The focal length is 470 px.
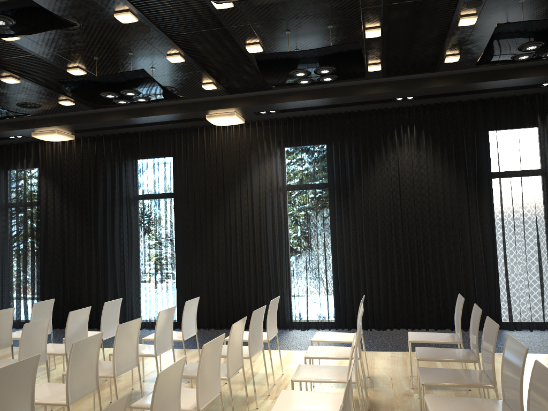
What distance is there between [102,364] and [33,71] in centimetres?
377

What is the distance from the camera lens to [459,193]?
285 inches

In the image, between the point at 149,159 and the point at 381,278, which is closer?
the point at 381,278

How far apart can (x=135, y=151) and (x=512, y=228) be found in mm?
6232

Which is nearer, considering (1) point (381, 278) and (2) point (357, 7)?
(2) point (357, 7)

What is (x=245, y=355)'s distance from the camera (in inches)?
171

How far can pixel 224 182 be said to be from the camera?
7.96 m

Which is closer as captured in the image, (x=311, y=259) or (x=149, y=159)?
(x=311, y=259)

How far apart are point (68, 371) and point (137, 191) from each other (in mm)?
5320

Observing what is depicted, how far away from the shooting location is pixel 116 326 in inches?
224

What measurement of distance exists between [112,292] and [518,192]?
685cm

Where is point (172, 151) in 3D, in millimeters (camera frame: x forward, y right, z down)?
(8251, -1772, -944)

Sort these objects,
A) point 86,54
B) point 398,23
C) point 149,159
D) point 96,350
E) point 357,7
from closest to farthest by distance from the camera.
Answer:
point 96,350, point 357,7, point 398,23, point 86,54, point 149,159

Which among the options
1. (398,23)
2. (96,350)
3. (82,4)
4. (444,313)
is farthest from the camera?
(444,313)

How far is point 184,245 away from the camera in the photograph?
8.09 meters

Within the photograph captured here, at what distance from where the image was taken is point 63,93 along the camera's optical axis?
6764 mm

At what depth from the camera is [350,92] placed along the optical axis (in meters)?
6.86

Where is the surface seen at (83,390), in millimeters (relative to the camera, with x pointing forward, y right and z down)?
(3449, -1383, 1344)

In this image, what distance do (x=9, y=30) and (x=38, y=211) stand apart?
5576 millimetres

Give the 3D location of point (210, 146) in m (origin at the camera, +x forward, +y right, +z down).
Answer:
(8.08, -1.08, -1.01)

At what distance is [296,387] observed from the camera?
4.84m

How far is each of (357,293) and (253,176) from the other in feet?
8.31

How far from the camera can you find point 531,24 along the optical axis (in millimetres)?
4215
